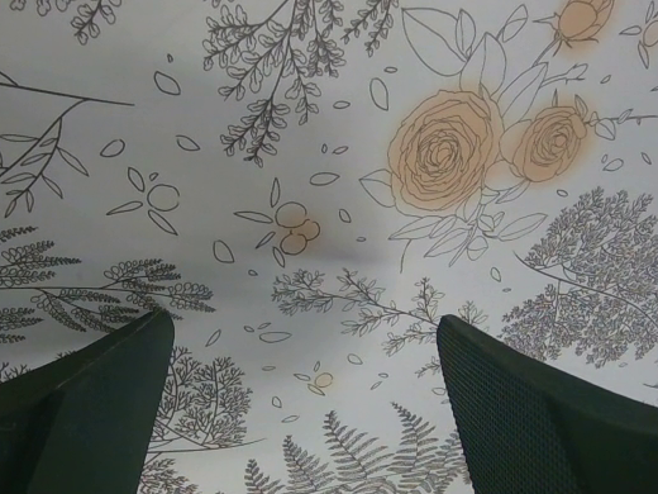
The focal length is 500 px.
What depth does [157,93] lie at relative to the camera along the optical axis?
0.385ft

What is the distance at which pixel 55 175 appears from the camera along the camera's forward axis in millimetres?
118

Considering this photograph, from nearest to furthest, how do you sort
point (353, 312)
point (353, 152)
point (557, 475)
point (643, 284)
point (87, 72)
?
1. point (557, 475)
2. point (87, 72)
3. point (353, 152)
4. point (353, 312)
5. point (643, 284)

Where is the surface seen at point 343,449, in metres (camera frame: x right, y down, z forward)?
(0.006, 0.087, 0.212)

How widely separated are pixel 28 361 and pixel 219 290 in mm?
59

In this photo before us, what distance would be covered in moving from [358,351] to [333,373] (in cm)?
1.3

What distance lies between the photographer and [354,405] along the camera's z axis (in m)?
0.201

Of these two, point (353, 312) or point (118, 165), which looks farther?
point (353, 312)

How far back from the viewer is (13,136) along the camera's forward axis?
11.0 cm

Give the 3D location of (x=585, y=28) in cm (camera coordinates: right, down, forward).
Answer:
(7.6, -6.5, 15.2)

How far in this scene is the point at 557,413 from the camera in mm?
79

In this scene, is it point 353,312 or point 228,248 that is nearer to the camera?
point 228,248

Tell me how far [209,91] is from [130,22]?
0.074ft

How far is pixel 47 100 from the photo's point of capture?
0.109 m

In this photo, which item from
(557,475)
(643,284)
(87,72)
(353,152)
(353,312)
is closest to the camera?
(557,475)

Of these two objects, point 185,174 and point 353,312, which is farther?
point 353,312

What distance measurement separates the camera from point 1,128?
109 mm

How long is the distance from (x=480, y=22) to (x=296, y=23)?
0.053 metres

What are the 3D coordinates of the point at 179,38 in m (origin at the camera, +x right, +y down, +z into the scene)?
(-0.035, -0.048, 0.113)

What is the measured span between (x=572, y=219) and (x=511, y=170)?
0.041 meters

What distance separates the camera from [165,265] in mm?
140

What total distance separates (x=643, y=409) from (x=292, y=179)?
0.097 meters

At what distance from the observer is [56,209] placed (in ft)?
0.399
